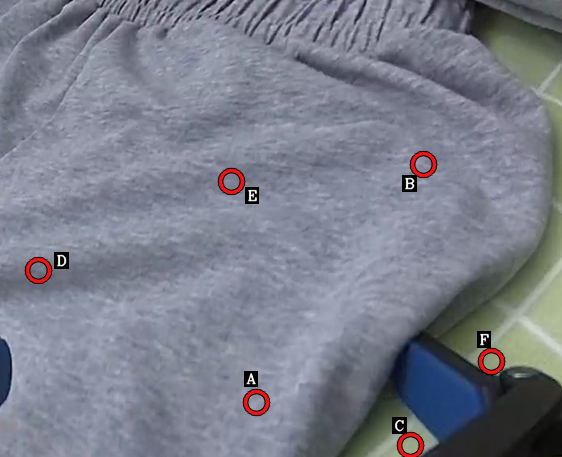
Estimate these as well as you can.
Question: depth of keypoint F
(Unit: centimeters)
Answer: About 14.9cm.

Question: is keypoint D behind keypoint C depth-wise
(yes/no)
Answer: Yes.

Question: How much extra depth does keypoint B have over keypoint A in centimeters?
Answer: About 3.1cm.

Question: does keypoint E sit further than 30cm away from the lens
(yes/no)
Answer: No.

